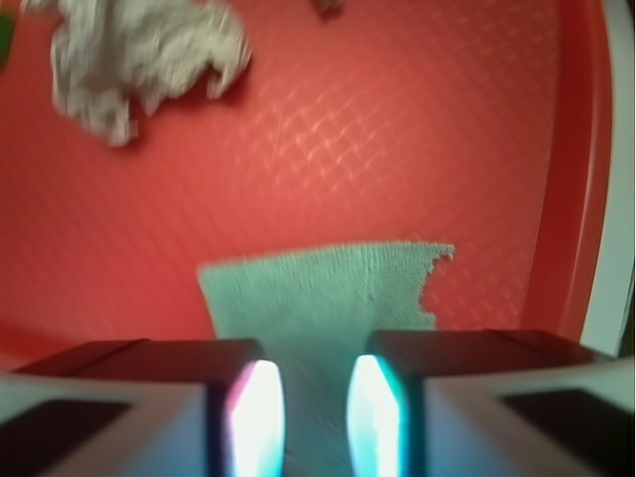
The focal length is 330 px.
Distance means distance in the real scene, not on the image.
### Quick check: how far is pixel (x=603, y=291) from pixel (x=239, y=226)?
17.0 centimeters

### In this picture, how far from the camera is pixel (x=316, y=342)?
13.3 centimeters

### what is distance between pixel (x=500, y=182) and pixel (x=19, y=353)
22.6 centimeters

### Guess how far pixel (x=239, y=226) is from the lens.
13.9 centimeters

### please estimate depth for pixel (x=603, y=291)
14.0 centimeters

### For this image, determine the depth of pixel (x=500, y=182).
13.5 centimeters

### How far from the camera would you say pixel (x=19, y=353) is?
13.7 centimeters

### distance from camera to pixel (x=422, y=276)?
13.4 centimeters

